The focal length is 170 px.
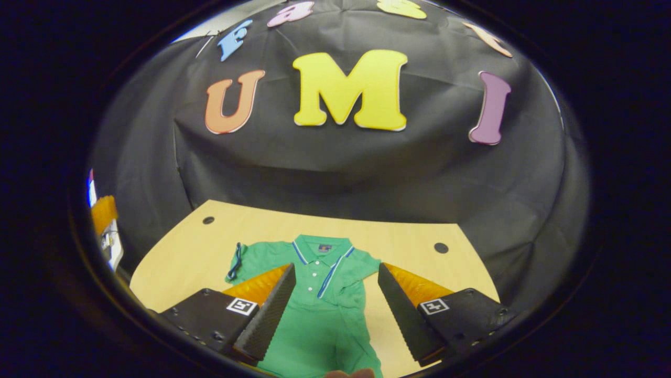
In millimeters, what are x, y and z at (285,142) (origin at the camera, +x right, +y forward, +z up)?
(-170, 524, 195)

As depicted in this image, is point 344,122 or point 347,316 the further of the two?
point 344,122

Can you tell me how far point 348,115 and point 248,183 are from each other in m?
0.494

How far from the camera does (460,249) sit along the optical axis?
41.9 centimetres

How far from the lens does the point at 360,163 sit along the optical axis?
51.4 cm

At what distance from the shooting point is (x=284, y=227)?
1.721 ft

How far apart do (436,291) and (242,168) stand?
71.4cm

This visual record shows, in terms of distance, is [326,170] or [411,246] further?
[326,170]

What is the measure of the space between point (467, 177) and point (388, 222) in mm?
347

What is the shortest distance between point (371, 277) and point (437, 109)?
55.0 centimetres

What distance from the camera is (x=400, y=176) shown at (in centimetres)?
51.2

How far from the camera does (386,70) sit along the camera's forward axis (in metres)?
0.347

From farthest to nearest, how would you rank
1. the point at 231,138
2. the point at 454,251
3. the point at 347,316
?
the point at 231,138 → the point at 454,251 → the point at 347,316

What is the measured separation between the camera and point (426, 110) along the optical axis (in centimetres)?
38.0

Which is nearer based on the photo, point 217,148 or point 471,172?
point 471,172

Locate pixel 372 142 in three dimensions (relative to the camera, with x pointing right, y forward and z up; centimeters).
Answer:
(10.6, 47.1, 17.3)

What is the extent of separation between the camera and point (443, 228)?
53.1 centimetres

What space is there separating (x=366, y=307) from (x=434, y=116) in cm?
58.5

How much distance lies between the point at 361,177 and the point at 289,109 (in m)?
0.349

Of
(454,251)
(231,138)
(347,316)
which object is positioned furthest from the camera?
(231,138)

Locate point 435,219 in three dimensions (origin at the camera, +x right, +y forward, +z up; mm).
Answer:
(384, 564, -115)

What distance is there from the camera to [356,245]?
46.6 cm

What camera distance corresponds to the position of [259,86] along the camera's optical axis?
43.7 centimetres
